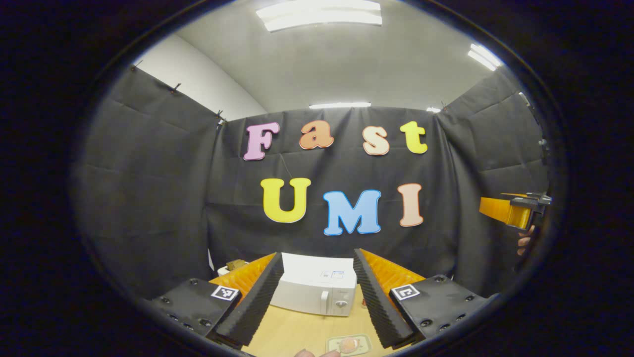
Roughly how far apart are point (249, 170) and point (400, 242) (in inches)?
48.21

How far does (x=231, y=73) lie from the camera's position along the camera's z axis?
6.154ft

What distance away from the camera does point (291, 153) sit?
1.119 m

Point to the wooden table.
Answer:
[292, 332]

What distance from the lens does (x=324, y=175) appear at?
1.043 m

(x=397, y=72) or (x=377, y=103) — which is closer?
(x=397, y=72)

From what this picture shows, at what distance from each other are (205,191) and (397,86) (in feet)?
10.808

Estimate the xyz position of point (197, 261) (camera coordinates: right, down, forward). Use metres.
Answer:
(-0.906, 0.700, 0.777)

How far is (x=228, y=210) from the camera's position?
3.383 feet

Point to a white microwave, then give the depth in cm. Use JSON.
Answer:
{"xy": [314, 292], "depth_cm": 45.5}

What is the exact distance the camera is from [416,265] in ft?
2.558

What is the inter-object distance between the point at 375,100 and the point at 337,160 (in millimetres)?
2555

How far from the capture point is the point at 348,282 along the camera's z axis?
0.472 m

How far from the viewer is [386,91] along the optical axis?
91.82 inches

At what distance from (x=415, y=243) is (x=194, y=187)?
5.429 ft

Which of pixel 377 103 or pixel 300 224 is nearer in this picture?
pixel 300 224

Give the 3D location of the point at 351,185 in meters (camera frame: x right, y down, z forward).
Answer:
(0.228, 0.039, 0.999)

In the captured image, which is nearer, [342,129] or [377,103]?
[342,129]

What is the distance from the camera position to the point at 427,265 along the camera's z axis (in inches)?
29.33
